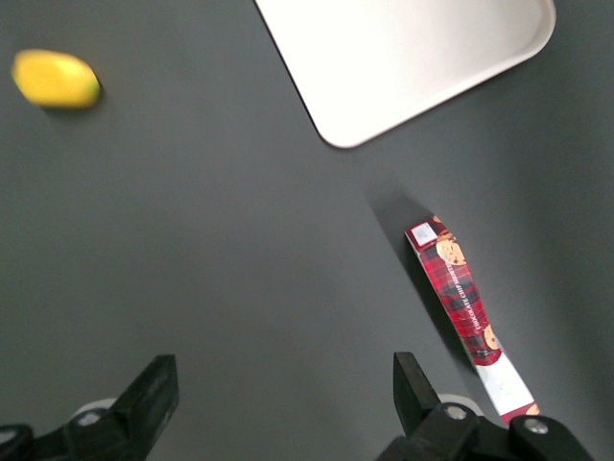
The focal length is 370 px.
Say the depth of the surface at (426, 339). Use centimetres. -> Roughly 48.4 centimetres.
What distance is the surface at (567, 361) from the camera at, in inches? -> I'd say 19.0 inches.
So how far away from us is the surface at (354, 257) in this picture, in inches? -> Looks like 18.2 inches.
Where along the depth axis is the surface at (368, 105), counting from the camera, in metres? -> Close to 0.416 metres.
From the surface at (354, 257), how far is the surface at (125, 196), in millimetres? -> About 292 millimetres.
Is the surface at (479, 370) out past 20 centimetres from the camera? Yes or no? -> yes
